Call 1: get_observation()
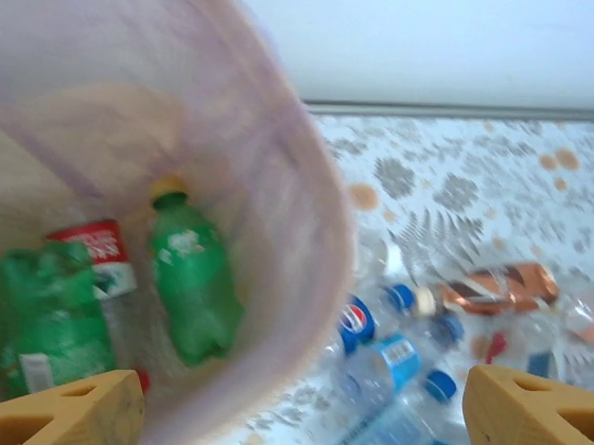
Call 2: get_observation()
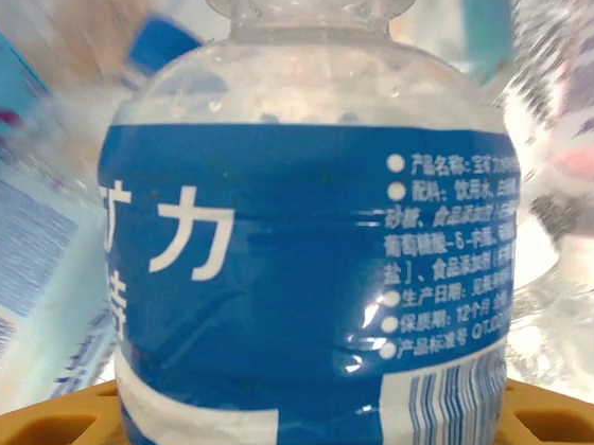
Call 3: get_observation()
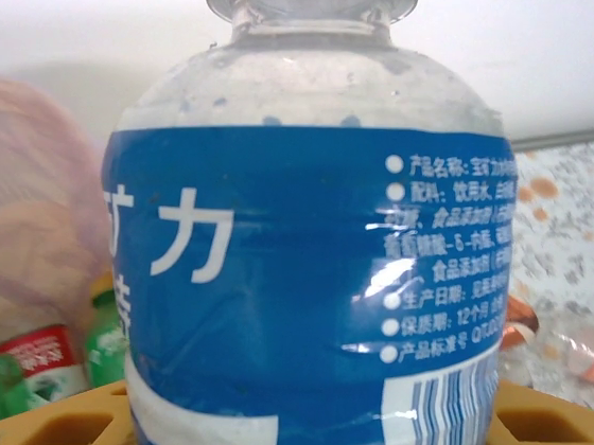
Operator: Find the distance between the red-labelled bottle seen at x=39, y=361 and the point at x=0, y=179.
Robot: 6.4 in.
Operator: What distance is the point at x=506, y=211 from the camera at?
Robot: 2.5 in.
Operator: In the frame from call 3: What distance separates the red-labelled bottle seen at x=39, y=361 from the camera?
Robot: 13.6 in.
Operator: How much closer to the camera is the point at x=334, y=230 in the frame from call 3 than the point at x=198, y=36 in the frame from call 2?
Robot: 4.9 in.
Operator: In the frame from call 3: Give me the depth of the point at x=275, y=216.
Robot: 2.0 in.
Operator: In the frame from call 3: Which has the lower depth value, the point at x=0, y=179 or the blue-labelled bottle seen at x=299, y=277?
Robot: The blue-labelled bottle seen at x=299, y=277.
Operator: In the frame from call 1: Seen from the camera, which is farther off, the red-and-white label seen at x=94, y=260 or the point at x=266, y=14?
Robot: The point at x=266, y=14.
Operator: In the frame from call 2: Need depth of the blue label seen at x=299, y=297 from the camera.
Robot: 2.0 in.
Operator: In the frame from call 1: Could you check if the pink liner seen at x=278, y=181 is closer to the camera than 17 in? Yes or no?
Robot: Yes.
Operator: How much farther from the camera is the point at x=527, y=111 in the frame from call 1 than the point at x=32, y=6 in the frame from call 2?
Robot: 21.7 in.
